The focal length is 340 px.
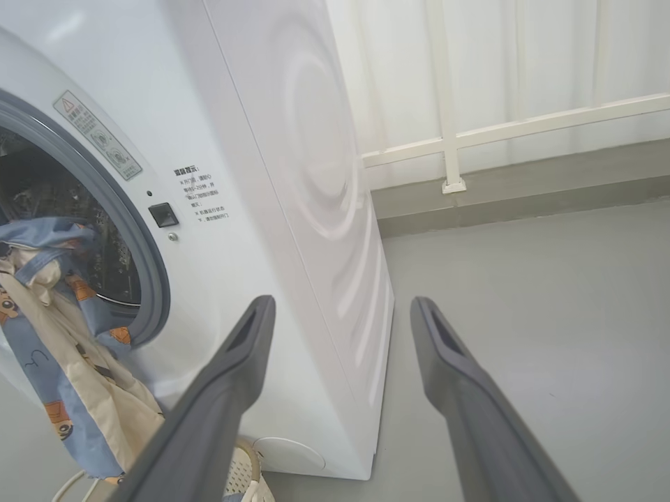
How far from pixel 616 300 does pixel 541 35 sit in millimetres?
717

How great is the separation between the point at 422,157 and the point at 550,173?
395 mm

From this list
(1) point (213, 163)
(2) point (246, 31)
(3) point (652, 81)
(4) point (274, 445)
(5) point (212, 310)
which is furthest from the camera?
(3) point (652, 81)

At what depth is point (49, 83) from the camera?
0.275 m

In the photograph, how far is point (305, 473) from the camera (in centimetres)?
50.0

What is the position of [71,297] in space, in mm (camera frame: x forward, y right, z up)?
(398, -315, -55)

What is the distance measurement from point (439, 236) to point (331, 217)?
697 millimetres

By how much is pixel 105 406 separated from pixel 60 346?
8.1 centimetres

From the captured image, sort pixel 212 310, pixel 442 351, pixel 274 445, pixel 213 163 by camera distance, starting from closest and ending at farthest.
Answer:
1. pixel 442 351
2. pixel 213 163
3. pixel 212 310
4. pixel 274 445

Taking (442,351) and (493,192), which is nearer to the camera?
(442,351)

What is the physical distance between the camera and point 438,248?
1009 millimetres

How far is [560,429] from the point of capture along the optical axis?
1.589 ft

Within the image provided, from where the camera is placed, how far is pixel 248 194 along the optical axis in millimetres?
277

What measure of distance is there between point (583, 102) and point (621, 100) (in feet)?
0.303

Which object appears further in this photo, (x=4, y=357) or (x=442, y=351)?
(x=4, y=357)

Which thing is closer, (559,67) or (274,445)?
(274,445)

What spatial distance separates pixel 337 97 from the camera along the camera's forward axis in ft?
1.829

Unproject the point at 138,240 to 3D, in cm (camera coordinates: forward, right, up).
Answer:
(34.1, -19.6, 1.0)

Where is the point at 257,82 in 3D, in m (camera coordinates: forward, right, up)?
(0.313, -0.068, 0.148)

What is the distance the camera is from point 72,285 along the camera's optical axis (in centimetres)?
40.3

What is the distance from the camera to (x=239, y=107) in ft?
0.918

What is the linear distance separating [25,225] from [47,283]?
67 mm

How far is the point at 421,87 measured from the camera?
106.0 cm
